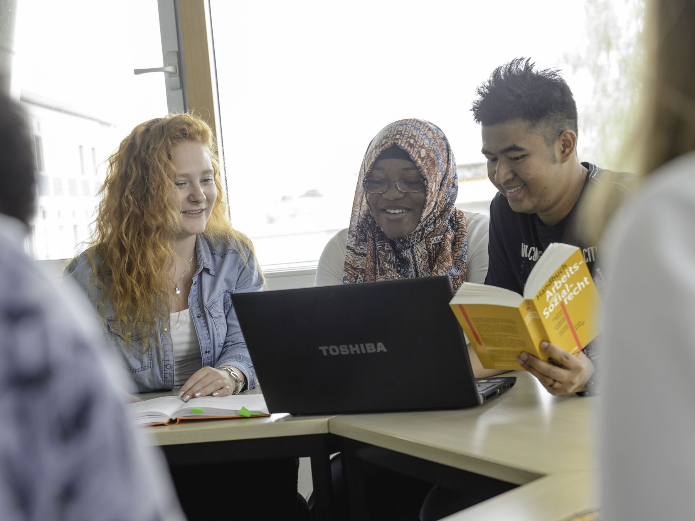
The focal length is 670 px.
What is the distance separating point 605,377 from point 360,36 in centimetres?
260

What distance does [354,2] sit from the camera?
2721 millimetres

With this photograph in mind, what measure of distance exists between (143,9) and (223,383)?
73.9 inches

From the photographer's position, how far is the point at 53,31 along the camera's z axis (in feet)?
9.75

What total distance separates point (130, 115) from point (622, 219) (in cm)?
288

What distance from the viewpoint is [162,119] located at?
6.84 ft

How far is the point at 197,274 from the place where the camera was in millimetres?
1969

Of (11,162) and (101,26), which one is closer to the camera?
(11,162)

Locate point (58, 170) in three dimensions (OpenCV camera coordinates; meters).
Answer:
(-1.26, -0.39, 2.93)

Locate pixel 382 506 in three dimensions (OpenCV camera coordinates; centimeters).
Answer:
(8, 58, 159)

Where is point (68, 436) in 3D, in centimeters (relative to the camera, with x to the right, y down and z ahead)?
(-11, 7, 27)

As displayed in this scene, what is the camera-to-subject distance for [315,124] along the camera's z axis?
9.16 feet

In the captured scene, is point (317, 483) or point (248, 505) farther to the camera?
point (248, 505)

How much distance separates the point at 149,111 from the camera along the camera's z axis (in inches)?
113

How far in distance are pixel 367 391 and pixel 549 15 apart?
1.91 meters

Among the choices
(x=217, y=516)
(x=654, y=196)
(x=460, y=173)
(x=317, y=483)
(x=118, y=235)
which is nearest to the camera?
(x=654, y=196)

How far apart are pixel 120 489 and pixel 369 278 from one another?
190 cm

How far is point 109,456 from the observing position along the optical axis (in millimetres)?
277

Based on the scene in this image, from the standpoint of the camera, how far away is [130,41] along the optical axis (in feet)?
9.31

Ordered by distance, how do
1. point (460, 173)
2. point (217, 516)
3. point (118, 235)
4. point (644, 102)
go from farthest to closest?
point (460, 173) → point (118, 235) → point (217, 516) → point (644, 102)

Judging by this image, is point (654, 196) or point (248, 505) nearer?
point (654, 196)

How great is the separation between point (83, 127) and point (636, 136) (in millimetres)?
2886

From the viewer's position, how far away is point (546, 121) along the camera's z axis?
180cm
